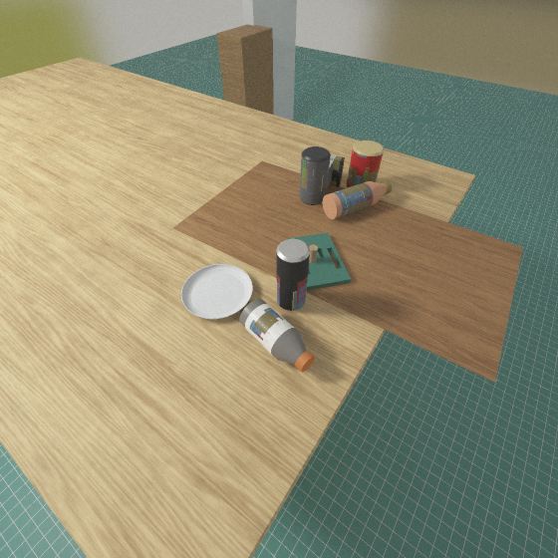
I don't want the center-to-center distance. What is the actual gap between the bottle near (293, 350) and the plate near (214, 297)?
2.7 cm

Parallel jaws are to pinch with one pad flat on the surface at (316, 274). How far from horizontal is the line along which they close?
90 deg

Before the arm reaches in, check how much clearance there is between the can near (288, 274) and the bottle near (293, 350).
2.7 cm

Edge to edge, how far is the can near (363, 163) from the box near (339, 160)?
1.5 cm

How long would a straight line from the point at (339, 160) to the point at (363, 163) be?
6.3 cm

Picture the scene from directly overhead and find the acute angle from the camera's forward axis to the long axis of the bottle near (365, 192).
62 deg

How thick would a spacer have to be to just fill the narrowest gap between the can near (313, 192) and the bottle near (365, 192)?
2.2 cm

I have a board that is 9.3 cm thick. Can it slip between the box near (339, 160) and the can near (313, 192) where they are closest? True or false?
false

